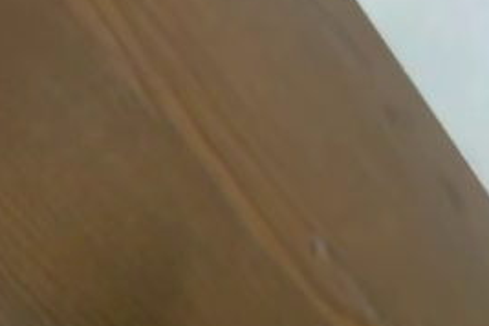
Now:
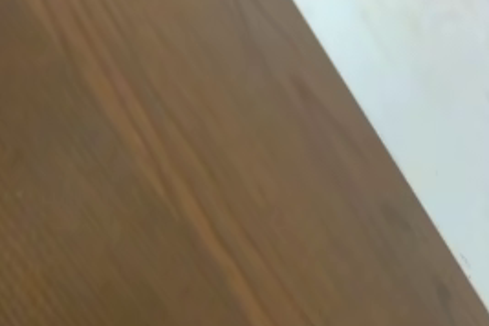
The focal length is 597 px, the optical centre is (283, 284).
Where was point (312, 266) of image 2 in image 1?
[312, 170]
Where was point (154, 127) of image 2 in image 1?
[129, 24]
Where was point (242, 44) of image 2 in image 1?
out of view
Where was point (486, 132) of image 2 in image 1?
out of view
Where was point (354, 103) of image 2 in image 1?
out of view
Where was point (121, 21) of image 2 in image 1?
out of view
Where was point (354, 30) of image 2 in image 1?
out of view
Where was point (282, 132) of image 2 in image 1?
[273, 29]
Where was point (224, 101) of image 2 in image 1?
out of view
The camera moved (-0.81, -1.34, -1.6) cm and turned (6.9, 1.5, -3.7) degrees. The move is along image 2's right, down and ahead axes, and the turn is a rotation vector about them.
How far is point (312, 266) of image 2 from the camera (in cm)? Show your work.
Match in image 1: (312, 170)
Lens distortion: small
Without the rotation = (312, 170) rotated by (-6.9, -1.5, 3.7) degrees = (301, 245)
Parallax in y = 245 − 266 = -21 px
Pixels from centre = 245 − 284 = -39 px
Depth = (focal length × move down − pixels from centre × move ahead) / parallax = (597 × (-1.34) − (-39) × (-1.6)) / (-21) = (-799.98 − 62.4) / (-21) = -862.38 / (-21) = 41.1 cm
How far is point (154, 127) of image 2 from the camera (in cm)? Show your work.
Match in image 1: (129, 24)
Lens distortion: small
Without the rotation = (129, 24) rotated by (-6.9, -1.5, 3.7) degrees = (134, 95)
Parallax in y = 95 − 127 = -32 px
Pixels from centre = 95 − 284 = -189 px
Depth = (focal length × move down − pixels from centre × move ahead) / parallax = (597 × (-1.34) − (-189) × (-1.6)) / (-32) = (-799.98 − 302.4) / (-32) = -1102.38 / (-32) = 34.4 cm
